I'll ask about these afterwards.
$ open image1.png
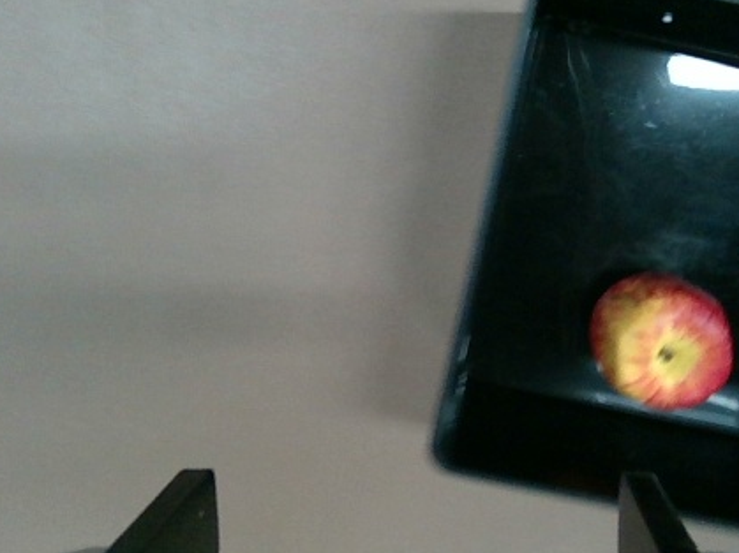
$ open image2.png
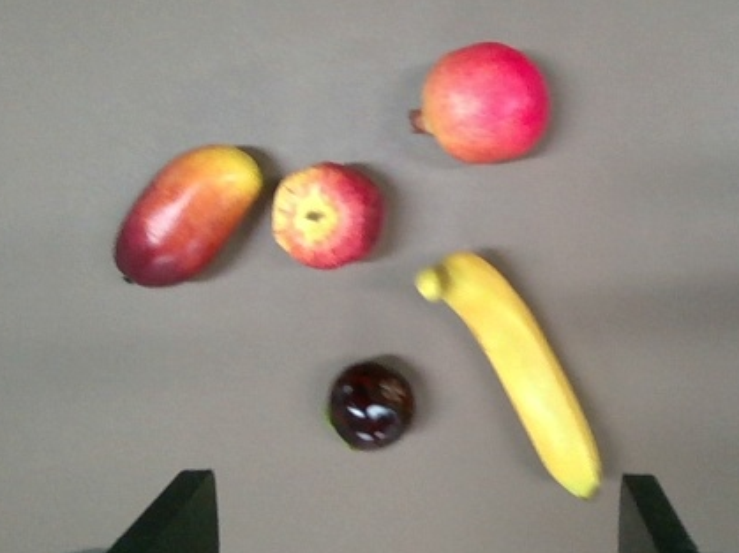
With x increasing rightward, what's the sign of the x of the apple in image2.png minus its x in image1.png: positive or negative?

Negative.

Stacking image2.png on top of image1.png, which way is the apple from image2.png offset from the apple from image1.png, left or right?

Left.

